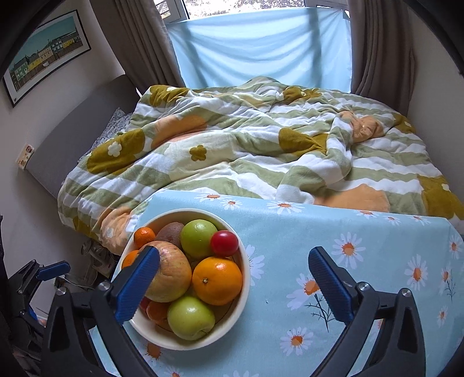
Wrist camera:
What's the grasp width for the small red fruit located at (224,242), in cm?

Approximately 3.3 centimeters.

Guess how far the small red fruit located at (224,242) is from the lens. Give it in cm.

Roughly 19.7 centimeters from the viewpoint.

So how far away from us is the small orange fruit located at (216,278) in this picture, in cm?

I'd say 17.1 centimeters.

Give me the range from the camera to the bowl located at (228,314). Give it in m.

0.174 meters, roughly.

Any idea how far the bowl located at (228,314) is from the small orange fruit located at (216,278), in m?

approx 0.053 meters

